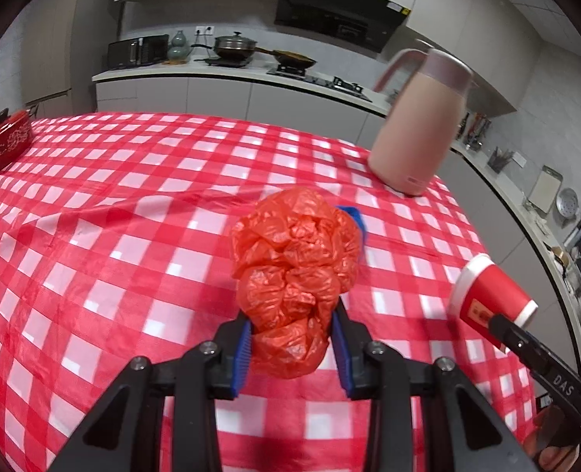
(1) How far back from the lens is the jug at (418,125) (mm)?
Solution: The camera is 295 millimeters from the jug at (418,125).
(2) Depth check: which is nearer the camera, the red checked table at (123,210) or the crumpled orange plastic bag at (294,272)?
Solution: The crumpled orange plastic bag, I think.
(3) Distance, the red checked table at (123,210) to the crumpled orange plastic bag at (294,272) (mm)?
Solution: Estimated: 202 millimeters.
(4) What's the distance to the point at (259,250) from the camera position (mm)?
Solution: Somewhere near 103 millimeters.
(5) What's the camera depth reading for the point at (217,50) (mm)?
Solution: I'd estimate 1236 millimeters.
(6) How much more depth does the point at (270,81) have than the point at (159,341) (mm)?
Solution: Around 1103 millimeters deeper.
